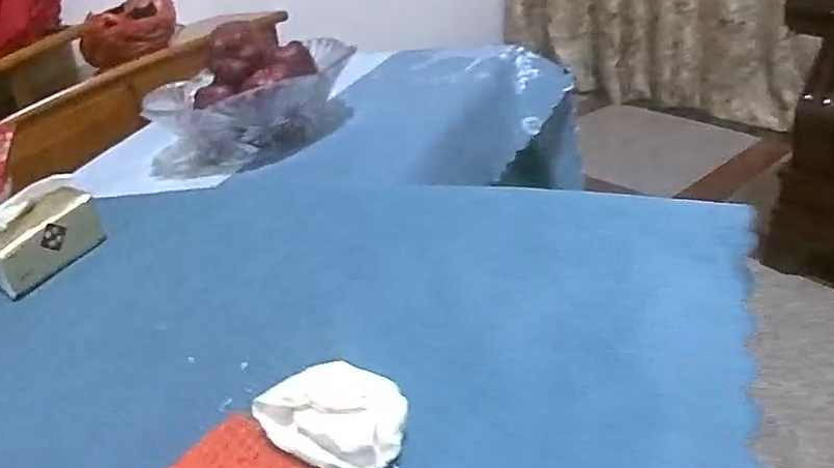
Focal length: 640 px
To centre the tissue box at (44, 235) in the frame, would a right or left pan of the camera help? left
Dragging the orange knitted strip to the right in the image: away from the centre or toward the centre? toward the centre
